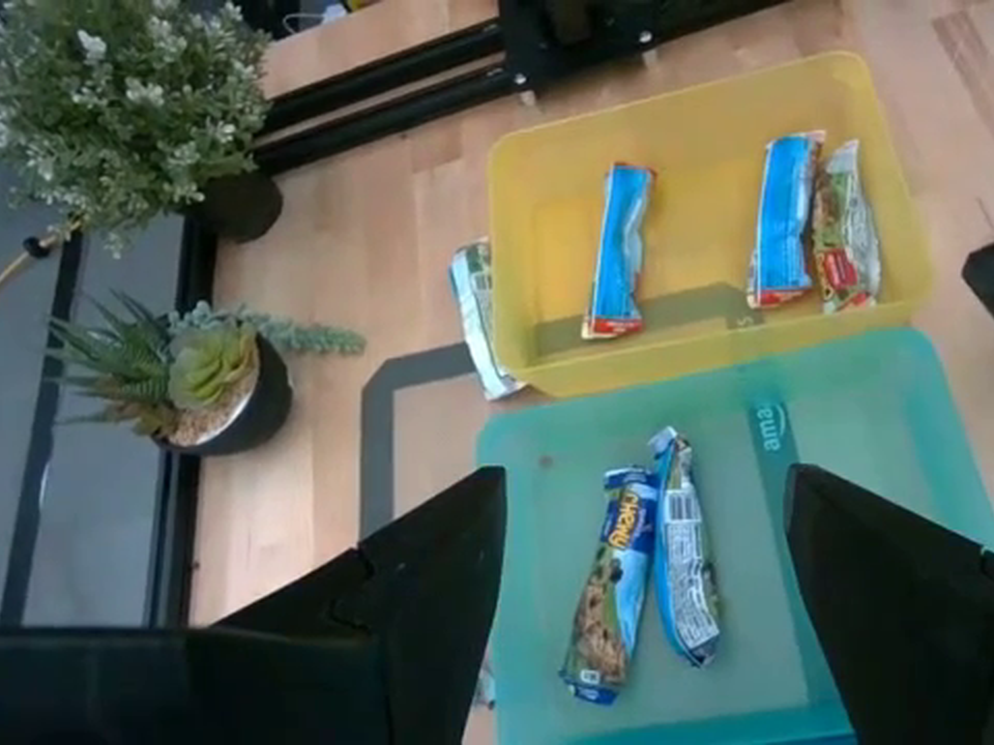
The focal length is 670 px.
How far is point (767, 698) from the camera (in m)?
0.36
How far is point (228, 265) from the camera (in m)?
0.60
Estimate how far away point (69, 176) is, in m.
0.45
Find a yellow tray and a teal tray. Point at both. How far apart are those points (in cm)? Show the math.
Yellow tray: at (541, 154), depth ≈ 48.2 cm
Teal tray: at (895, 448), depth ≈ 39.4 cm
Gap across the image ≈ 29.6 cm
Depth gap = 48.2 − 39.4 = 8.8 cm
Straight-line distance = √(gap across the image² + depth gap²) = √(29.6² + 8.8²) = 30.9 cm
